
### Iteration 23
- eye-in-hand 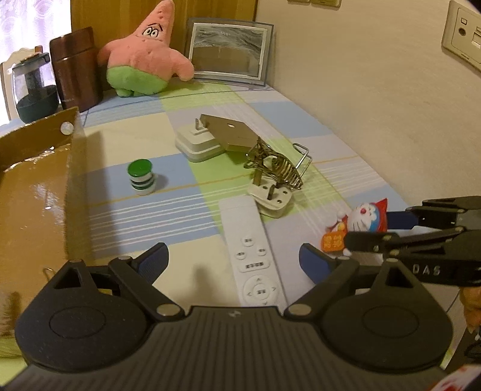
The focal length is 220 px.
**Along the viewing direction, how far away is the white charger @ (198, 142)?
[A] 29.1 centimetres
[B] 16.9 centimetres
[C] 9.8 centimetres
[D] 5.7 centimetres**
A

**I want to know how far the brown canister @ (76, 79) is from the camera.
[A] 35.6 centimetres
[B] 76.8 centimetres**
A

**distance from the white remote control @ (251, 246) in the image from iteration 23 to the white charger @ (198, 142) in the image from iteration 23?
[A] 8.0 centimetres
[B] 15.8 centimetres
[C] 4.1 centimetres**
B


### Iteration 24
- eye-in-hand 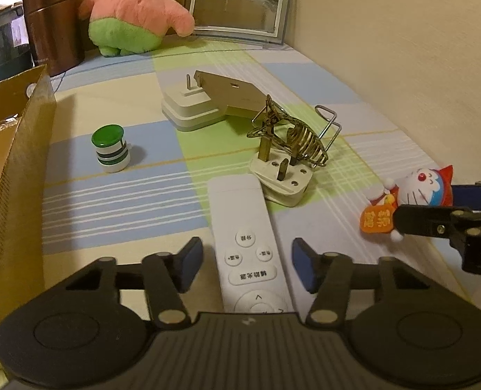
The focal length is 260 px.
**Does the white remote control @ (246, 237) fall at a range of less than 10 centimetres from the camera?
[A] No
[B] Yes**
A


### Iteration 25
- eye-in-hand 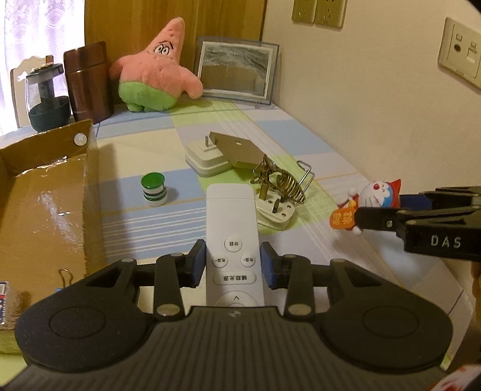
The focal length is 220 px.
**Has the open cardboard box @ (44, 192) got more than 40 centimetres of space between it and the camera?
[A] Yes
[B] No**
B

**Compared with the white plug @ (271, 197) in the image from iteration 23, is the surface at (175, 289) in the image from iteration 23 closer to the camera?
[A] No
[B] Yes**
B

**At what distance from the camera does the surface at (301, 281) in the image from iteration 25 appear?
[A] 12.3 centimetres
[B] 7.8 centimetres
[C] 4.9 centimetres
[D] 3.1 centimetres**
B

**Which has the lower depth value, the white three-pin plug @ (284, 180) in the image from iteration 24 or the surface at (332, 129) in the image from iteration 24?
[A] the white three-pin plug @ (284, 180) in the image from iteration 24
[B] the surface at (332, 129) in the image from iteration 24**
A

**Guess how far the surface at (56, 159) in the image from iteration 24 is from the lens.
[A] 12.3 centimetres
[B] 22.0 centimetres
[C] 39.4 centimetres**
B

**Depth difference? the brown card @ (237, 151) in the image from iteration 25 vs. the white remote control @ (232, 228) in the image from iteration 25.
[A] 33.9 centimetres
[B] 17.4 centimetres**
B

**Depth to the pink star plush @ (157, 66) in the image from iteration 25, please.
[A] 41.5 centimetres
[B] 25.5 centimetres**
A

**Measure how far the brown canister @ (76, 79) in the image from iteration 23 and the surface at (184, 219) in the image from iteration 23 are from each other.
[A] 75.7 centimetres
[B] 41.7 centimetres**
B

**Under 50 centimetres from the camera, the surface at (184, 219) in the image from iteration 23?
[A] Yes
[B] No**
A

